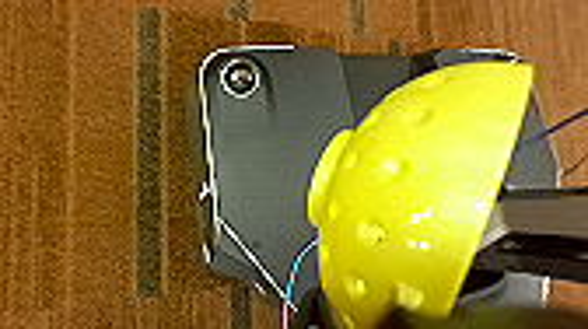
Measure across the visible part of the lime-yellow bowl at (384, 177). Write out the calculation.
True size ≈ 5.0 cm
Opposite edges: (323, 157), (489, 213)
Apparent size = √((489 − 323)² + (213 − 157)²) = 175 px
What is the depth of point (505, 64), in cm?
8.8
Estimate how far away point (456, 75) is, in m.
0.09
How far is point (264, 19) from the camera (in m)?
0.78
